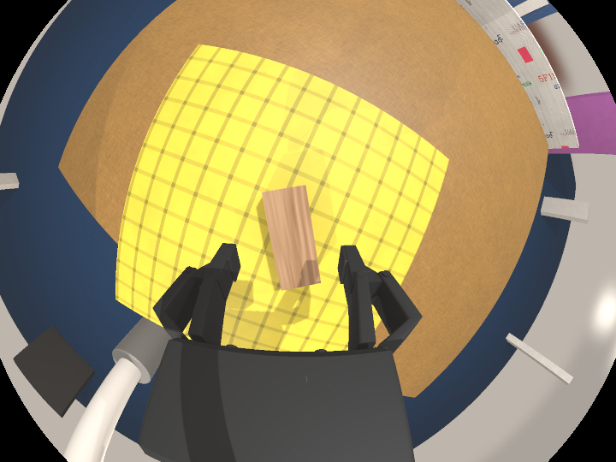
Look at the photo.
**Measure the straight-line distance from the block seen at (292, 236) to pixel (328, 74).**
About 20.6 cm, straight-line.

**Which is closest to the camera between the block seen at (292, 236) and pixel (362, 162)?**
the block seen at (292, 236)

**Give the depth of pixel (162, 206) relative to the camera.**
Close to 20.8 cm.

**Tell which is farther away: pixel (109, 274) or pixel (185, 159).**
Pixel (109, 274).

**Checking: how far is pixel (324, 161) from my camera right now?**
22.8 cm.

